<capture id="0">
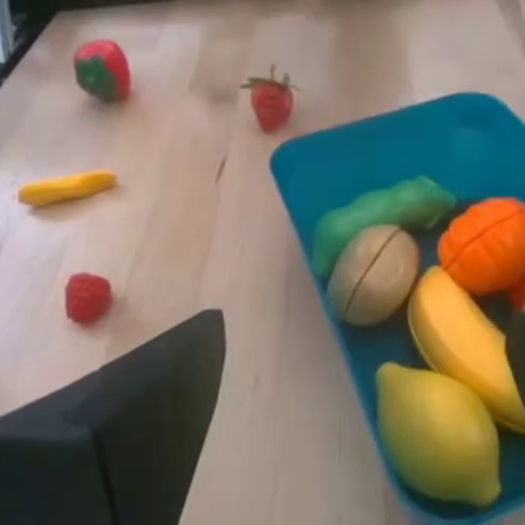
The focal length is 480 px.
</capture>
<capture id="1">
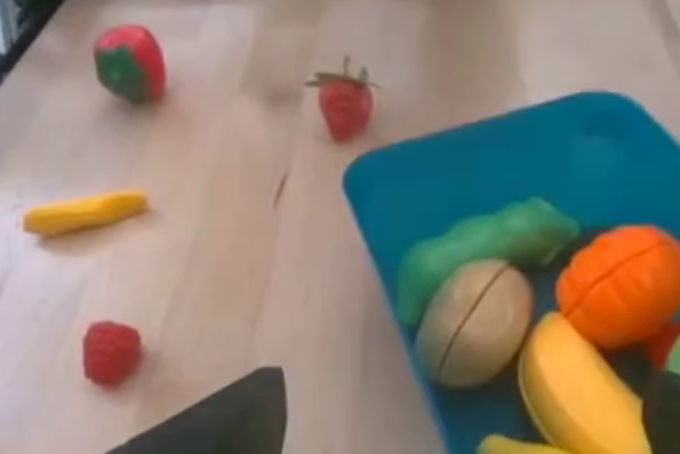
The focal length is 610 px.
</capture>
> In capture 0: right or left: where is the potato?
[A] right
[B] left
A
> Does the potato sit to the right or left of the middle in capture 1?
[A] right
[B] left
A
